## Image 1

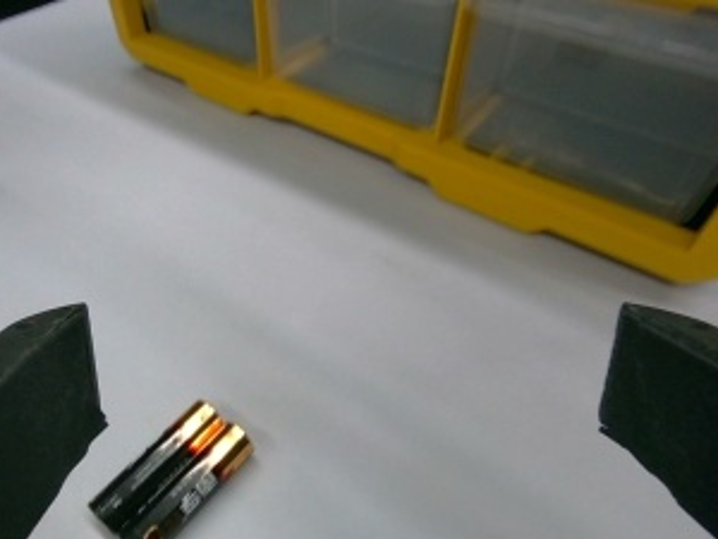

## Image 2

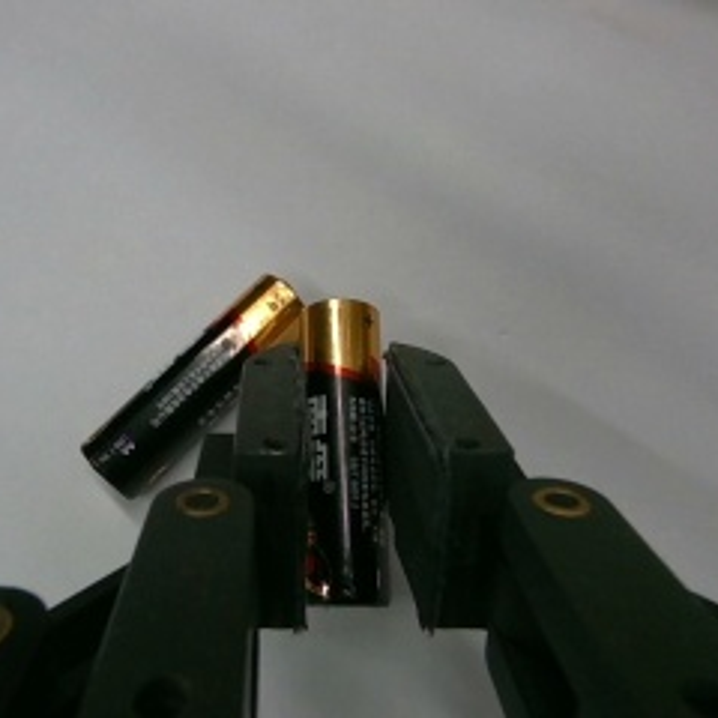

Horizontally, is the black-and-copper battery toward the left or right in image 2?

left

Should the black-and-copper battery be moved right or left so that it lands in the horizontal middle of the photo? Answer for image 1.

right

